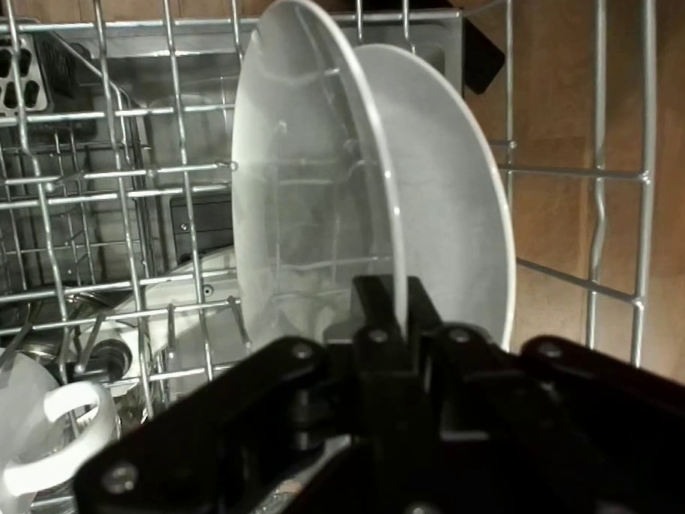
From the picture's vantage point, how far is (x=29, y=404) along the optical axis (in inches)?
10.65

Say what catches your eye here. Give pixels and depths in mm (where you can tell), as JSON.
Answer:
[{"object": "white plate", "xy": [304, 171]}, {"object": "rack", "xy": [644, 177], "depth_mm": 267}]

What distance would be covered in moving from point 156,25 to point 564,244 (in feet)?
3.260

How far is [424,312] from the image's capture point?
0.148 m

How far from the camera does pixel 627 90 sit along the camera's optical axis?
1.116 meters

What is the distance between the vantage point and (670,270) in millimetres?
1246

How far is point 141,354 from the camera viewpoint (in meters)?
0.326

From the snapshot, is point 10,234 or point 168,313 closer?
point 168,313

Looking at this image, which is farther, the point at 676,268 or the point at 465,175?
the point at 676,268

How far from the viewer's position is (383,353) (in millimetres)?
123

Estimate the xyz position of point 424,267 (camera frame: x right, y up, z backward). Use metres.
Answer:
(0.037, -0.005, -0.252)

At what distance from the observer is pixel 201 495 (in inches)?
3.28

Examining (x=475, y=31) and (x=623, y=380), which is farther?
(x=475, y=31)

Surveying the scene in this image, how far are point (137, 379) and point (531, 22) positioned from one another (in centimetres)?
100.5

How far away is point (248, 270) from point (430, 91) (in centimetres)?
15.2

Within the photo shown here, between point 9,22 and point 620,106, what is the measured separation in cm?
110.6

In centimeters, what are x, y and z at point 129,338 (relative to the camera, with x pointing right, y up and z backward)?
(-14.7, -5.6, -36.7)

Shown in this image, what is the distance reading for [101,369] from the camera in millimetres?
336
